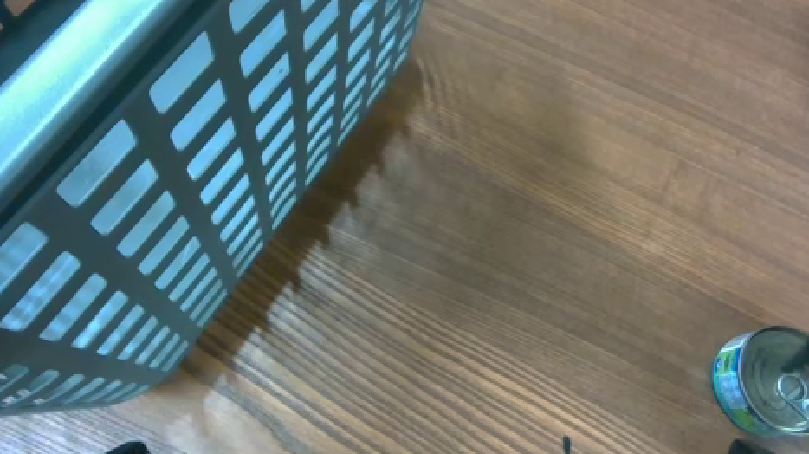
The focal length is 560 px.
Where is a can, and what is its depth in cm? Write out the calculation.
Location: (776, 402)
Edges: (772, 328), (777, 434)
Size in pixels = sqrt((777 - 772)**2 + (434 - 328)**2) = 106 px
True size ~ 7.0 cm
Depth = focal length * true size / size in pixels = 560 * 7.0 / 106 = 37.0 cm
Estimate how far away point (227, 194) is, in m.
0.244
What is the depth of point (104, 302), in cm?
20.1
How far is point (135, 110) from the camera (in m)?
0.152
